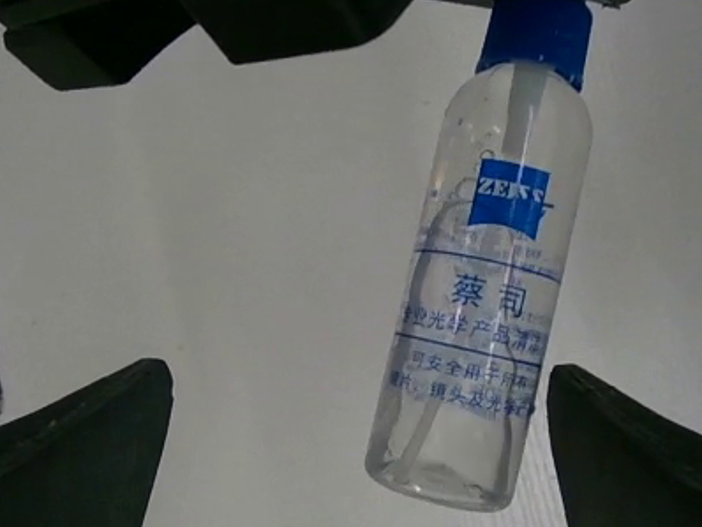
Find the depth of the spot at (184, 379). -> 43.3 cm
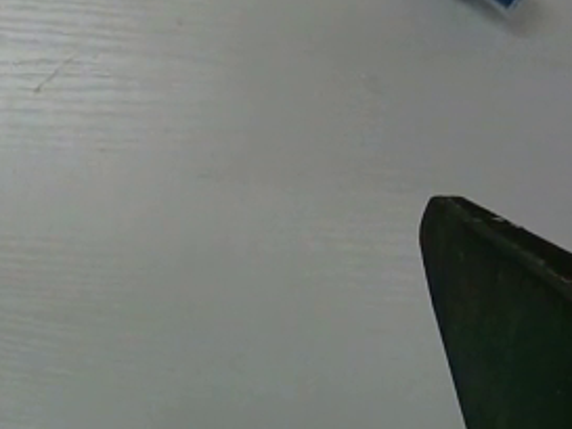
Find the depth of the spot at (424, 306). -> 31.6 cm
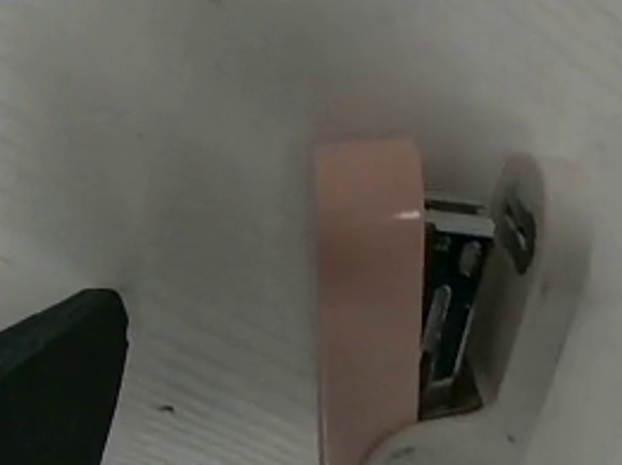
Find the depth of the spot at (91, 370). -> 14.1 cm
